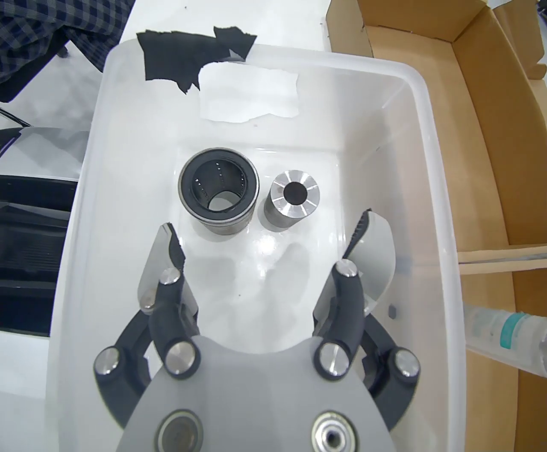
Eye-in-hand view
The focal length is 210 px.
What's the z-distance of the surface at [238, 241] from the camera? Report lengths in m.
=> 0.193 metres
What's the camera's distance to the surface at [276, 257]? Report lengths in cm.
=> 19.3 centimetres
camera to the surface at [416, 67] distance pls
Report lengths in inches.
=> 9.8 inches
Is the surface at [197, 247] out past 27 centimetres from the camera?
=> Nope
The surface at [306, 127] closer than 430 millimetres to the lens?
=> Yep
